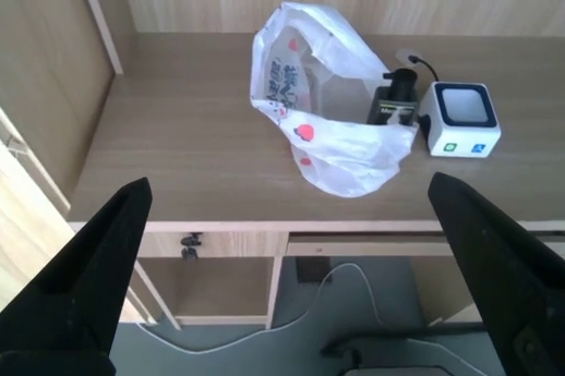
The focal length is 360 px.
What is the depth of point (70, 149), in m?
0.57
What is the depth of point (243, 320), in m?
1.10
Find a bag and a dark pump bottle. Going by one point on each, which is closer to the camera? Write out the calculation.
Bag: at (316, 70), depth ≈ 68.1 cm
Dark pump bottle: at (397, 96), depth ≈ 51.5 cm
Depths: 51.5 < 68.1
Closer: dark pump bottle
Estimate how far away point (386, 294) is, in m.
1.20
